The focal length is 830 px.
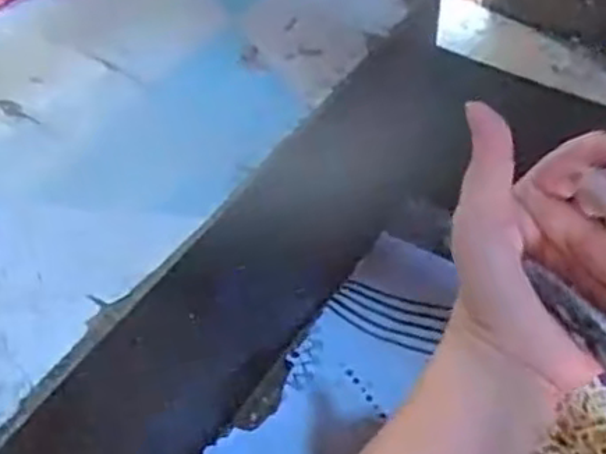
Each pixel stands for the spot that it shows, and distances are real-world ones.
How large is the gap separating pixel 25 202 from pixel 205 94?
14.5cm

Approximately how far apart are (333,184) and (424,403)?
16.28 inches

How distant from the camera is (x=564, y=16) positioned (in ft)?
2.743

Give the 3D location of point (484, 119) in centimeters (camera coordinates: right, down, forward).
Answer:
(7.9, -4.7, 36.5)

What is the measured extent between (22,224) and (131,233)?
65 mm

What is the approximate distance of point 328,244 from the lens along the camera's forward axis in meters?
0.745

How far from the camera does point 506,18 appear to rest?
0.867 meters

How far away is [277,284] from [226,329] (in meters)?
0.062

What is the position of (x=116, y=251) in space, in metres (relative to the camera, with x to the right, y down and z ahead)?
(-0.108, 0.014, 0.476)

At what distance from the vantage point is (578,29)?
0.836 metres

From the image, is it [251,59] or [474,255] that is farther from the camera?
[251,59]

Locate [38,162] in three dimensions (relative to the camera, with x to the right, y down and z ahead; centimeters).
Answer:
(-17.0, -4.2, 52.4)

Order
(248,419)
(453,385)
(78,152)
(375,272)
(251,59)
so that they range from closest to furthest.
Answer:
(453,385), (78,152), (251,59), (248,419), (375,272)

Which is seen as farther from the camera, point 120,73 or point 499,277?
point 120,73

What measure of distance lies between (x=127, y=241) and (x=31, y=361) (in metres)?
0.091

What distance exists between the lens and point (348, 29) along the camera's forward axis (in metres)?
0.604

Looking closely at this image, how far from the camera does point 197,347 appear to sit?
67.2cm

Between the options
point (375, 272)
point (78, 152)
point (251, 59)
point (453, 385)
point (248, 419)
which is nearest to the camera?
point (453, 385)

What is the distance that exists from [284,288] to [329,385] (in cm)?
9.2

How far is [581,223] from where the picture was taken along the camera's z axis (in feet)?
1.196

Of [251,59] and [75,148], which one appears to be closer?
[75,148]

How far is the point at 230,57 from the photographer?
1.938ft

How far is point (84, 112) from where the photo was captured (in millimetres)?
552
